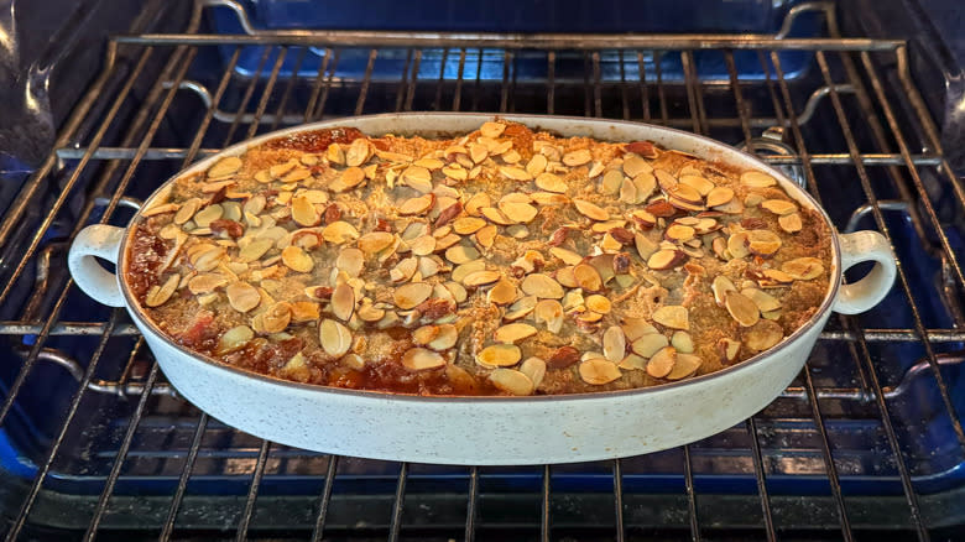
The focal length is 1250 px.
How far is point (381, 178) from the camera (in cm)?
72.8
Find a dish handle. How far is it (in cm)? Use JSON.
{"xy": [872, 279], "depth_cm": 65.3}
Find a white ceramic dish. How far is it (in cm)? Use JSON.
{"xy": [495, 416], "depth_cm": 58.9}
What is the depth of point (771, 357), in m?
0.604
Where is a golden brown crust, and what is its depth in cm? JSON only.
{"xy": [476, 261], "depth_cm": 67.1}
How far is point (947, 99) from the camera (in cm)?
78.3
